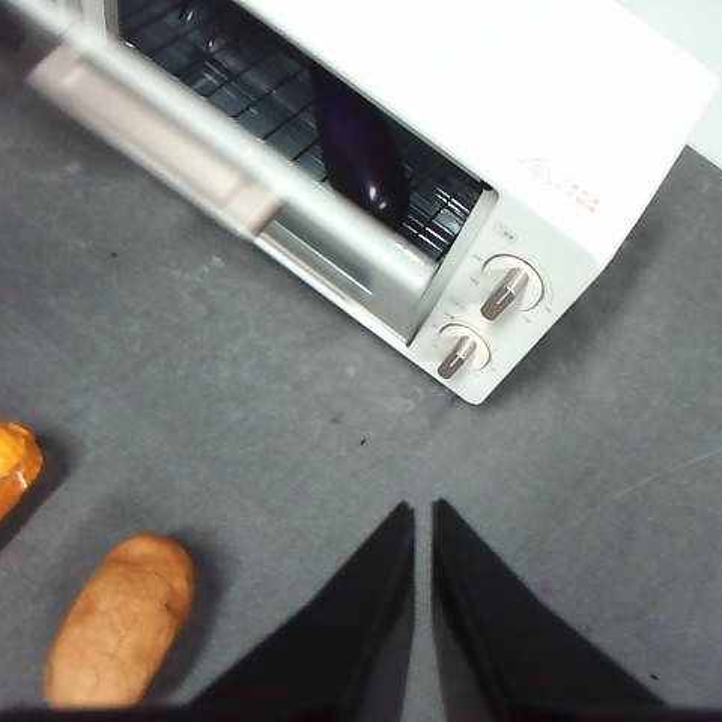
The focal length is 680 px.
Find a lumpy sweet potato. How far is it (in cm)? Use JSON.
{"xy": [121, 618], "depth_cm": 31.9}
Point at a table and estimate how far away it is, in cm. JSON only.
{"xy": [649, 497], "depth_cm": 52.2}
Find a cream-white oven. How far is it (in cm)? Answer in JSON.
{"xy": [560, 106], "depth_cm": 37.3}
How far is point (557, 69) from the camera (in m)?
0.39
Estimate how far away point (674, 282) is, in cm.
64.5
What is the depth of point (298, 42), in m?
0.34
